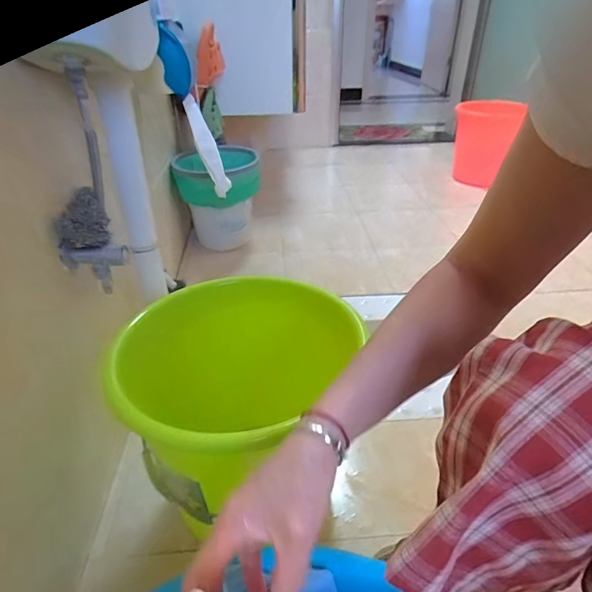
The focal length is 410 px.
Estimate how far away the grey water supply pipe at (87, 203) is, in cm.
55.1
